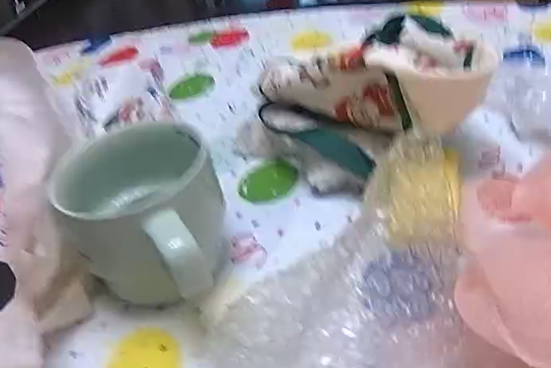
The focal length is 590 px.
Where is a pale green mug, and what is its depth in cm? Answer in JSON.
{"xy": [151, 248], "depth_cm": 27.3}
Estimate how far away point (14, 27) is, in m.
3.21
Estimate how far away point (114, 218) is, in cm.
25.9
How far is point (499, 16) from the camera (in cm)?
53.6
